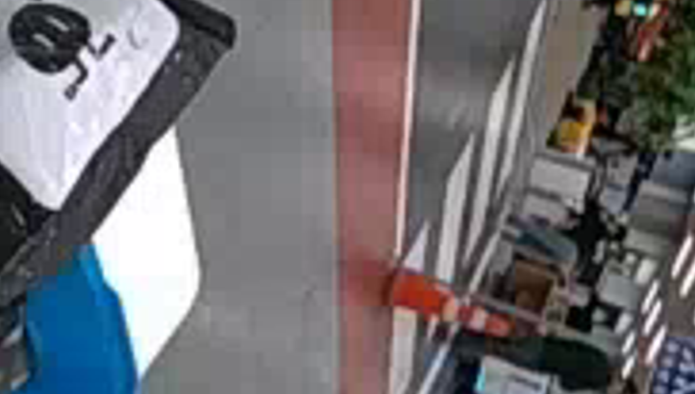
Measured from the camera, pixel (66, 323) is 0.6 m away.
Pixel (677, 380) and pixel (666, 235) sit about 5.9 m from each other.
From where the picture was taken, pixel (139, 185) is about 0.7 m away.
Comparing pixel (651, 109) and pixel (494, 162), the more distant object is pixel (651, 109).
